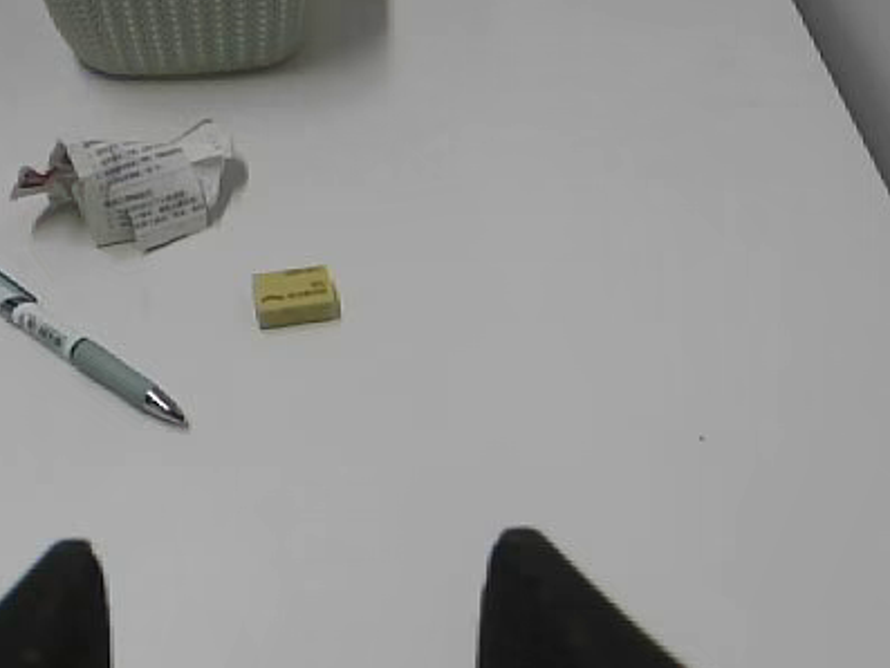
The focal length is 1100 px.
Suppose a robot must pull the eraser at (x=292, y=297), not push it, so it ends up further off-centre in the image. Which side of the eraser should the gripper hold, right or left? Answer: Left
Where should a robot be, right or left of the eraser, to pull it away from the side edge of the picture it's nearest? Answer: Right
